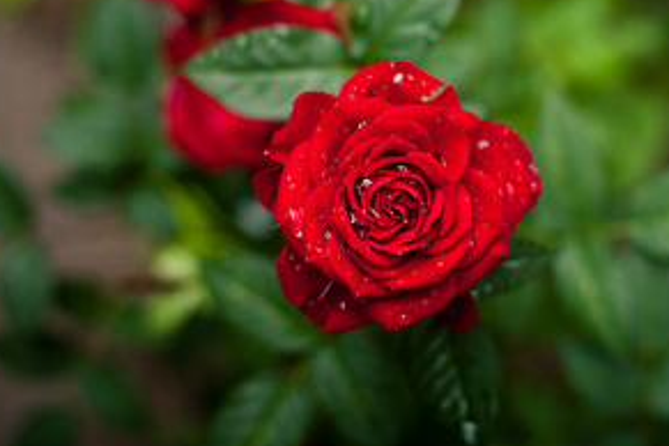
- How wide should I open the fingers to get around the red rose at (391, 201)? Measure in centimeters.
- About 5.0 cm.
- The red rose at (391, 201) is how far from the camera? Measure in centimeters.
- About 14.6 cm.
